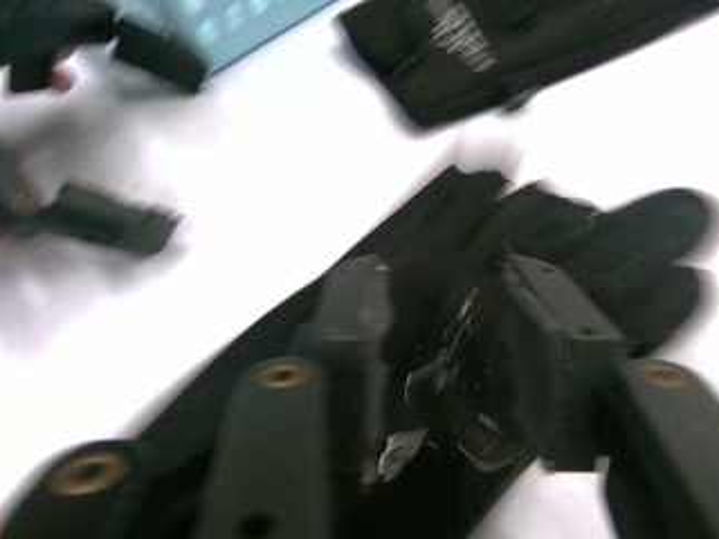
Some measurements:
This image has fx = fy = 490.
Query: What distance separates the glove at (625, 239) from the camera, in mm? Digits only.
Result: 164
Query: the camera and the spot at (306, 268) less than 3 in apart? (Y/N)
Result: N.
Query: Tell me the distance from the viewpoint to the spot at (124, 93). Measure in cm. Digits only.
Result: 26.5
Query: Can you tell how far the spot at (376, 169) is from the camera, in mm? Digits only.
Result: 208
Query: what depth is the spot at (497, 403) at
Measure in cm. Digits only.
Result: 14.1
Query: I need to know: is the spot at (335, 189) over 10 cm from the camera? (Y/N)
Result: Y.
